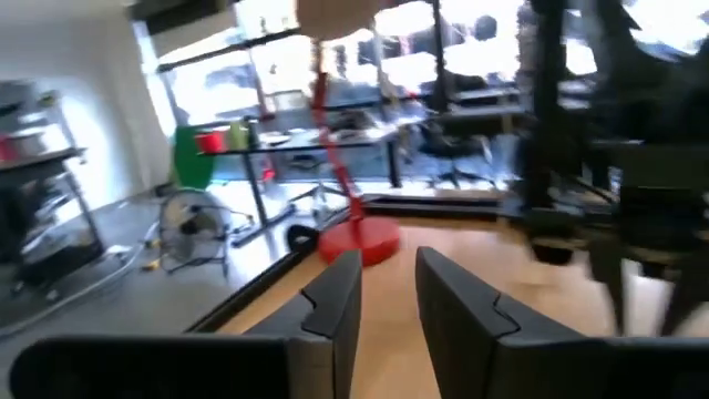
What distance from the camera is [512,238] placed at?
594 millimetres

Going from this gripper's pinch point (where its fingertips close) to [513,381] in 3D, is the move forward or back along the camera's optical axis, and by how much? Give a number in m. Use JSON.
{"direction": "back", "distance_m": 0.053}

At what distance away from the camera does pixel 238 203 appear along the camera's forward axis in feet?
11.723

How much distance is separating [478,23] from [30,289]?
3855 mm

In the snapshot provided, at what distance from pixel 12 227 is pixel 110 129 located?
1565 mm

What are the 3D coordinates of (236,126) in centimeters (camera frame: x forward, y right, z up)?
(243.0, -82.3, 51.7)

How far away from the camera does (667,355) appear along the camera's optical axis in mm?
34

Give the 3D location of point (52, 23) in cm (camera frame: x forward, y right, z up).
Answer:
(342.6, -293.8, 172.5)

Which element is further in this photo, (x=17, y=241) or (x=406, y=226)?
(x=17, y=241)

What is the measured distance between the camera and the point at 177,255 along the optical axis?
8.413 feet

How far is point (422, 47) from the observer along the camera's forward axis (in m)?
3.071

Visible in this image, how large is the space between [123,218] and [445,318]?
4.360 m

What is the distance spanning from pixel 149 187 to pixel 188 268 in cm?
202.9

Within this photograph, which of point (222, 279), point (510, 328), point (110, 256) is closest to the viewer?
point (510, 328)

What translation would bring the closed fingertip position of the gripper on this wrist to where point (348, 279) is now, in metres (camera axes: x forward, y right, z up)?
(-0.028, -0.012, 0.002)

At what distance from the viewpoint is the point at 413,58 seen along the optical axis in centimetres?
313.8

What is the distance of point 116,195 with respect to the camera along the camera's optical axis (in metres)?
3.897

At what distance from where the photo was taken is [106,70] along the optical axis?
3792 mm

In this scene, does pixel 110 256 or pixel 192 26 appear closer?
pixel 110 256

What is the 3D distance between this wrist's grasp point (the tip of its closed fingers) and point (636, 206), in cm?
26.6

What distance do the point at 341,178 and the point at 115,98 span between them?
427.3 centimetres

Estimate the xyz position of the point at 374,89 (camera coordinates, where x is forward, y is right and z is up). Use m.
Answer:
(3.318, 0.158, 1.052)

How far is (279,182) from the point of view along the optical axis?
3928 millimetres

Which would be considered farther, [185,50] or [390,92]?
[185,50]

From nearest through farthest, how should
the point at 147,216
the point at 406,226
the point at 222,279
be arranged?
the point at 406,226, the point at 222,279, the point at 147,216

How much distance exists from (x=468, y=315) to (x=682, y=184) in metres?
0.275

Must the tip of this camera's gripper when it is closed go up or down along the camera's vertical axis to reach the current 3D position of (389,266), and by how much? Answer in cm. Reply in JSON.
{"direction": "down", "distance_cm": 8.2}
